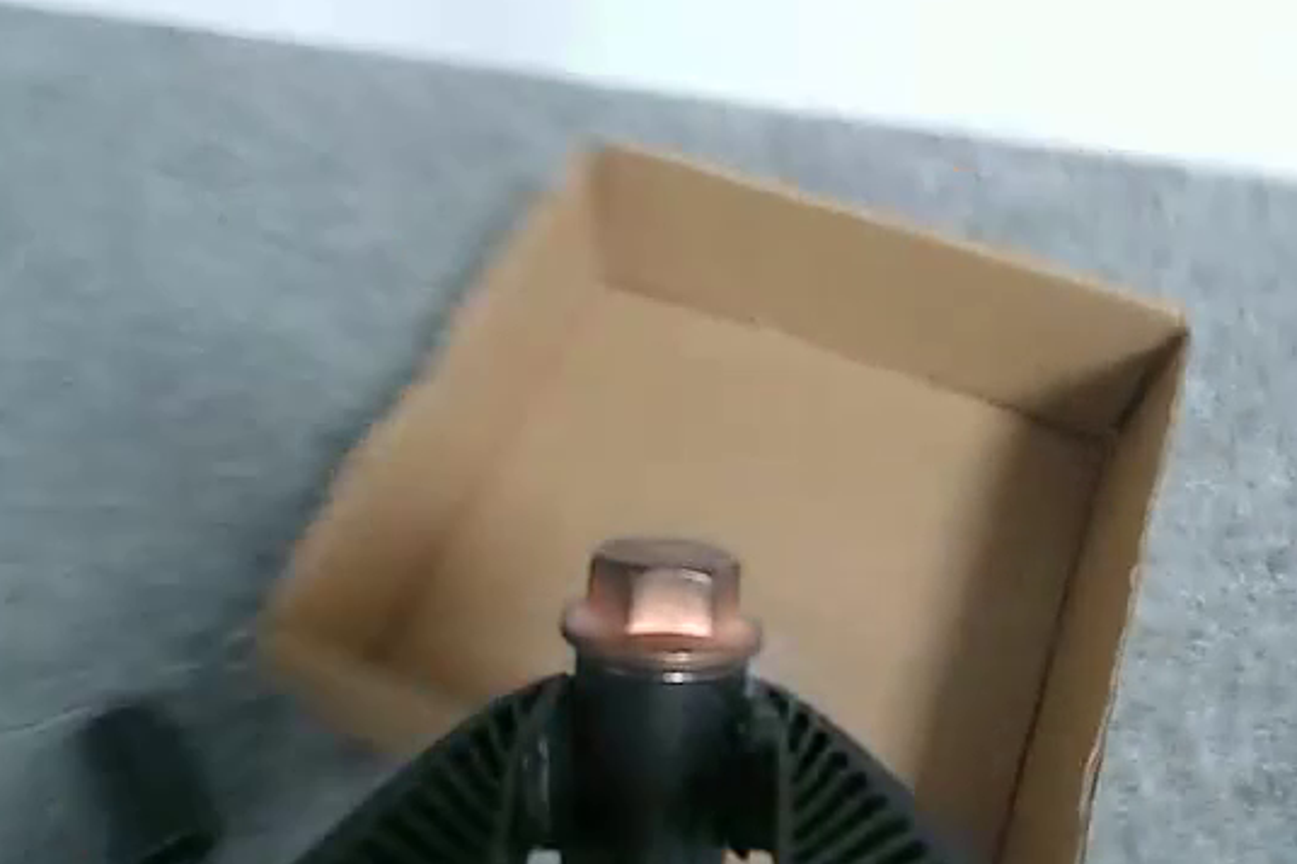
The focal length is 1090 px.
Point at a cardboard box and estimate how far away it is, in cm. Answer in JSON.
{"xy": [915, 422], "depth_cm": 30.3}
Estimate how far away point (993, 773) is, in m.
0.25
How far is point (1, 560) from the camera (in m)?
0.27
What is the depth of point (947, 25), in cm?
33.4
